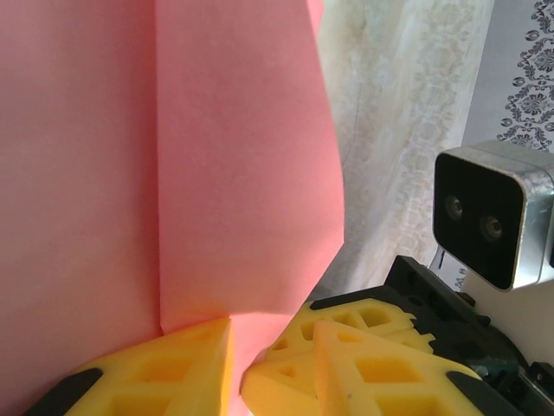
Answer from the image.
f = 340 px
**Question:** Check whether the paper at pixel x=233, y=174 sits less than 0.025 m away from the jaw tips. Reply YES or NO.
**Answer:** NO.

